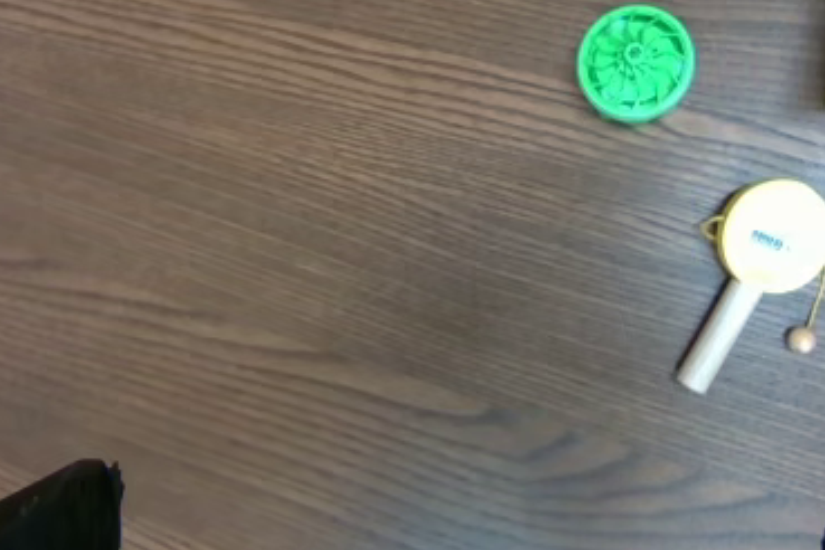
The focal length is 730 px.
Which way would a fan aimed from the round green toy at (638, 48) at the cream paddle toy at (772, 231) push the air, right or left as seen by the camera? right
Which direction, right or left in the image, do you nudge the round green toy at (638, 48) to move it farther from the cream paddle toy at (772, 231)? left
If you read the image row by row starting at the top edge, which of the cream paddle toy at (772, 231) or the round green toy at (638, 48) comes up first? the round green toy
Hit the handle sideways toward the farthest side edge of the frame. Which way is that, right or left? left
